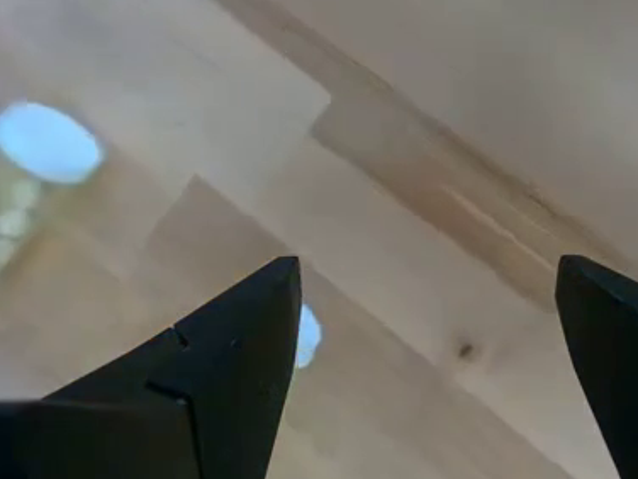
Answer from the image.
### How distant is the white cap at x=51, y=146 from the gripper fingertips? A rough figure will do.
approximately 12 cm

